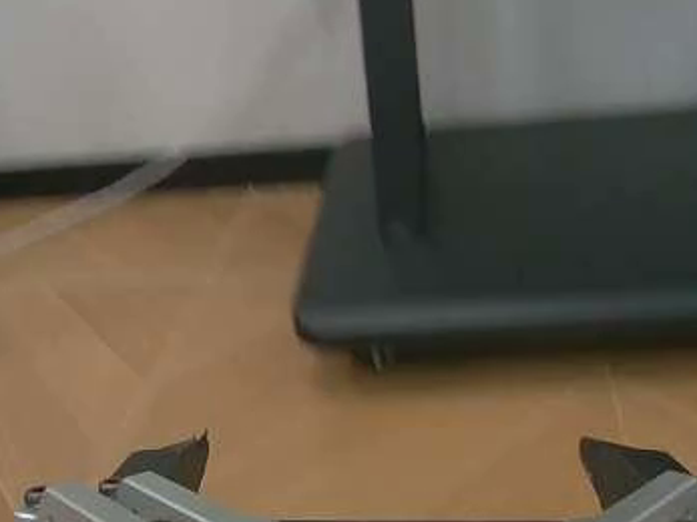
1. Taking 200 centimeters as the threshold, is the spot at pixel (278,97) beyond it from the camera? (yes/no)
No.
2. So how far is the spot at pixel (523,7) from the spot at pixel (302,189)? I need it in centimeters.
Somewhere around 35.9 centimeters.
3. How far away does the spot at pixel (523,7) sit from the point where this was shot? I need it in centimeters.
Its depth is about 91.8 centimeters.
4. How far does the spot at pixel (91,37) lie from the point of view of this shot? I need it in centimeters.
I'd say 100.7 centimeters.
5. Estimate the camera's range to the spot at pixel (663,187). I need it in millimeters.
About 736 millimeters.
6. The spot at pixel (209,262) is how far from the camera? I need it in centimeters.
90.9 centimeters, roughly.
